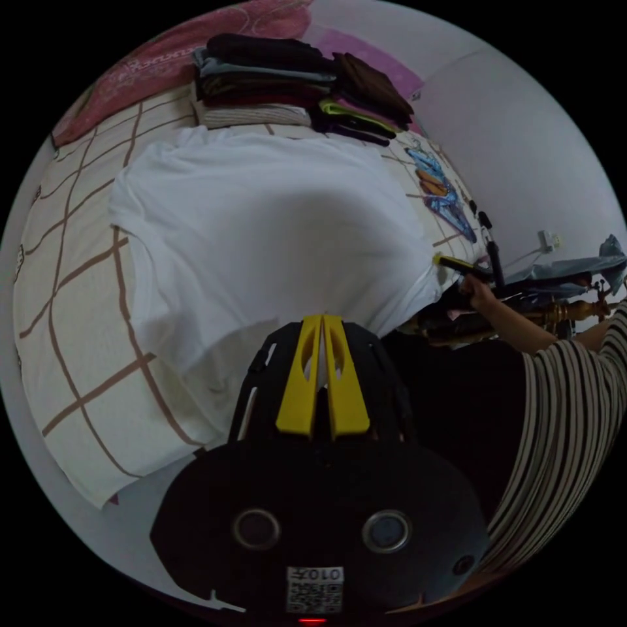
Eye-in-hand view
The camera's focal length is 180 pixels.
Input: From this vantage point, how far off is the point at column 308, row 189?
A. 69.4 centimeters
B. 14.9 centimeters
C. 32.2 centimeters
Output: C. 32.2 centimeters
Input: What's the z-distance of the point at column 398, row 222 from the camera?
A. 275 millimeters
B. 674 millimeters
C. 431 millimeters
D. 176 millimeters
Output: C. 431 millimeters
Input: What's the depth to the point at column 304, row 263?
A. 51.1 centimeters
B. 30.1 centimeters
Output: B. 30.1 centimeters
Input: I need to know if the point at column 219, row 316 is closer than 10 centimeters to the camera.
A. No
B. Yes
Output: A. No
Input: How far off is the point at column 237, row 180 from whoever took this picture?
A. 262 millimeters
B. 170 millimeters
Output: A. 262 millimeters
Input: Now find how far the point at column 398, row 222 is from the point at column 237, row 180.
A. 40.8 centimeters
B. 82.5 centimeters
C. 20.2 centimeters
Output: A. 40.8 centimeters
